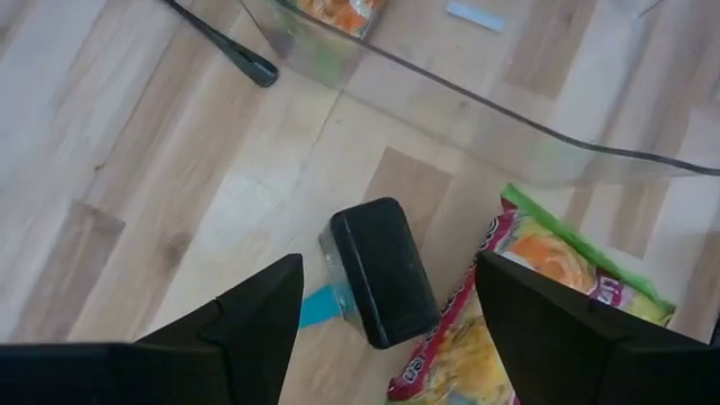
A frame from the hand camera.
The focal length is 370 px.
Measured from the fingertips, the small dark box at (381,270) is 0.039 m away.
